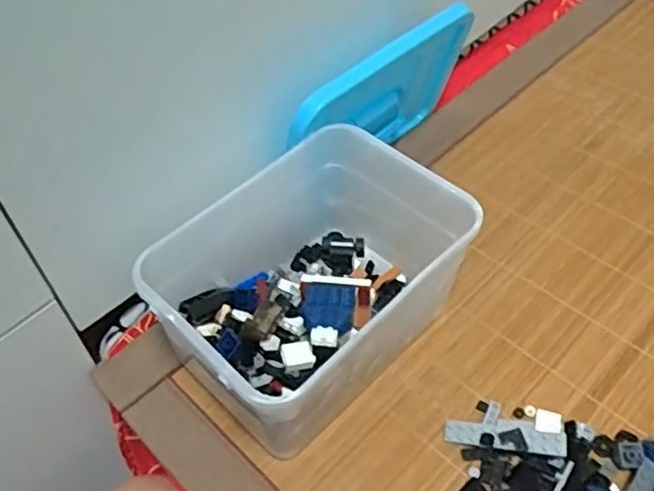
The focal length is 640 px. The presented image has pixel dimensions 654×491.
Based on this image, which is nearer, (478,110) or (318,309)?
(318,309)

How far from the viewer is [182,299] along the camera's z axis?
477 millimetres

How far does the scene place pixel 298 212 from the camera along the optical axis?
541 millimetres

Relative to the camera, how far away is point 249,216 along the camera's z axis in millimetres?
493

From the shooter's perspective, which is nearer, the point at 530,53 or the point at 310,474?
the point at 310,474

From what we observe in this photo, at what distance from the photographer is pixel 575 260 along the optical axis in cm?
56.7

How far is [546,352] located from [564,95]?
1.083 feet

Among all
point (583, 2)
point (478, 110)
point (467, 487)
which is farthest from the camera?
point (583, 2)

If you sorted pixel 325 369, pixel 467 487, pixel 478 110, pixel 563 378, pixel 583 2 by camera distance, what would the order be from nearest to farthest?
pixel 325 369
pixel 467 487
pixel 563 378
pixel 478 110
pixel 583 2

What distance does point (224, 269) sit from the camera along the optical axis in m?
0.504

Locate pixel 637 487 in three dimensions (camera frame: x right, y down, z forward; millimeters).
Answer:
(201, 157, 428)

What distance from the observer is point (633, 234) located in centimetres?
58.0

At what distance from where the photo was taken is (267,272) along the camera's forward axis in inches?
21.53

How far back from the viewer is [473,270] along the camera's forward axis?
0.562 m

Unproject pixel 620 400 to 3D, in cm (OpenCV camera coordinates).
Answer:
(21.4, 11.4, 48.2)

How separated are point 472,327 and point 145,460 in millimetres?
301

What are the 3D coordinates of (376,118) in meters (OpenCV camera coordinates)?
(0.045, -0.117, 0.592)

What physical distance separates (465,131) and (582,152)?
0.116 m

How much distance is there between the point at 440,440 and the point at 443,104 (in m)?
0.379

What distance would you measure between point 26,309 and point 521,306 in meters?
0.384

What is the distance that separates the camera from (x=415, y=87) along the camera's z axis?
61.8cm

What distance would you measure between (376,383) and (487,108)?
34.9cm

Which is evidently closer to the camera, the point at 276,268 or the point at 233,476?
the point at 233,476
